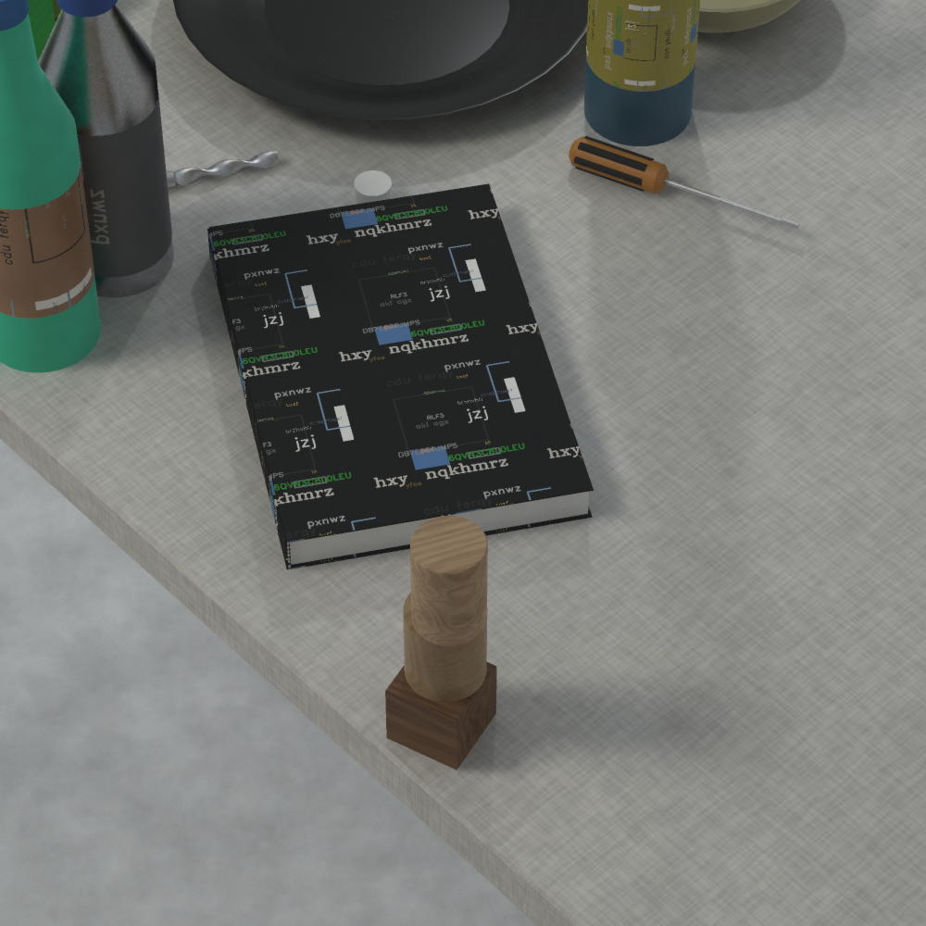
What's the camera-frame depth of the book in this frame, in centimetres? 152 cm
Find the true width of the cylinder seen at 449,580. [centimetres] 3 cm
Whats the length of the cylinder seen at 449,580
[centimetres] 6 cm
